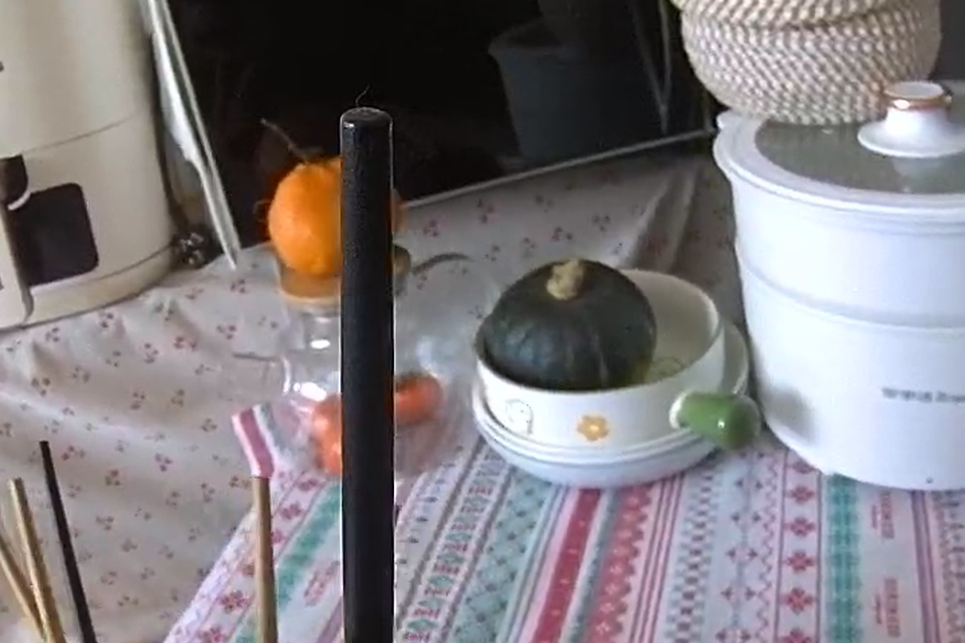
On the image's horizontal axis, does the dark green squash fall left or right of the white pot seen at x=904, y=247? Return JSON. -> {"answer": "left"}
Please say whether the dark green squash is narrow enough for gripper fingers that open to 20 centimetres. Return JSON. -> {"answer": true}
